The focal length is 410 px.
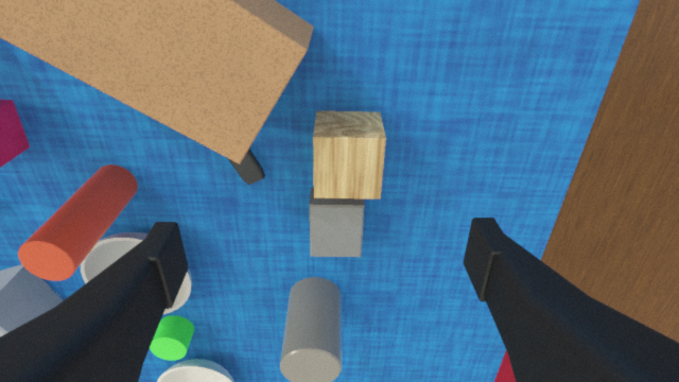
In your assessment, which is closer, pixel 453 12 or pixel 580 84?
pixel 453 12

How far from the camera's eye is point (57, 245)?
23.3cm

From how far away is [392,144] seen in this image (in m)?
0.297

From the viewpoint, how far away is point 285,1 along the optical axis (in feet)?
0.809

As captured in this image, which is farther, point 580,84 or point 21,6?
point 580,84

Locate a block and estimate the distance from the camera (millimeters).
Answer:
(348, 155), 253 millimeters

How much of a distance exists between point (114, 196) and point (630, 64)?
1.297 m

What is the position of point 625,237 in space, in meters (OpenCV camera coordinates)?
(0.993, 0.160, 1.425)

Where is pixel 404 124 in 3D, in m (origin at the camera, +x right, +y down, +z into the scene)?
(0.046, -0.047, 0.289)

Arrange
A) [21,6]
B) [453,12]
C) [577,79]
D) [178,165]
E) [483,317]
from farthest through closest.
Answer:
[483,317] → [178,165] → [577,79] → [453,12] → [21,6]

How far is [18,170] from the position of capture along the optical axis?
1.012 ft

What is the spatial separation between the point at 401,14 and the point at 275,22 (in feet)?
0.282

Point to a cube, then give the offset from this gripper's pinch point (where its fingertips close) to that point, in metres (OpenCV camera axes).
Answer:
[22, 297], offset (-0.263, 0.076, 0.234)

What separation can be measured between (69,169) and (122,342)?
285 millimetres

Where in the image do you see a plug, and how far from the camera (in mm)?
(248,169), 300 mm

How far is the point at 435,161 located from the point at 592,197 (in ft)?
4.196

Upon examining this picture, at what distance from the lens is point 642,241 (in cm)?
143.5

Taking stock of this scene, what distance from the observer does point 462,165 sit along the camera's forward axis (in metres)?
0.306

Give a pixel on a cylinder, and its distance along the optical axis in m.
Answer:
(77, 224), 0.250 m

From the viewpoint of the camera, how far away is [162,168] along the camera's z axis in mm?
308

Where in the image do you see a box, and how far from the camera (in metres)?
[172,57], 0.205 metres

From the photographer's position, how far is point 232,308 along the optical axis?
15.30 inches
